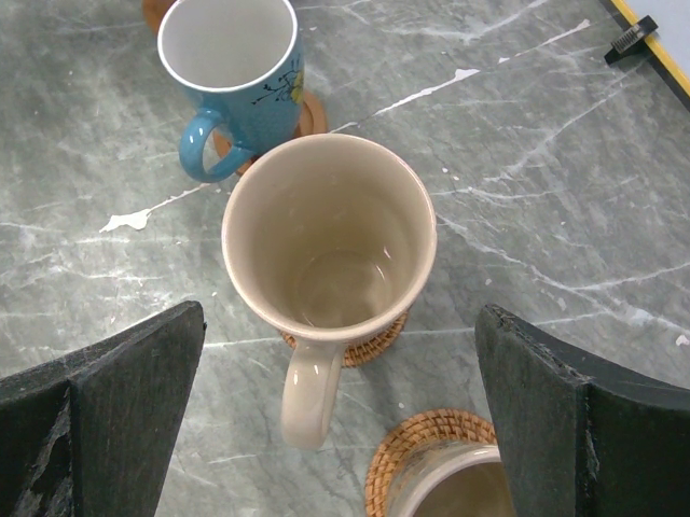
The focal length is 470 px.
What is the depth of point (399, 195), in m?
0.224
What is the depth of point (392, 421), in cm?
31.5
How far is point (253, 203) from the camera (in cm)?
21.3
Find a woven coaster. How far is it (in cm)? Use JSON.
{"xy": [441, 424], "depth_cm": 31.0}
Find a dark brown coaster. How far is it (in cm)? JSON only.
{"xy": [315, 110], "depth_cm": 37.7}
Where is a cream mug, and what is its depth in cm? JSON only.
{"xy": [327, 223], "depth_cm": 27.9}
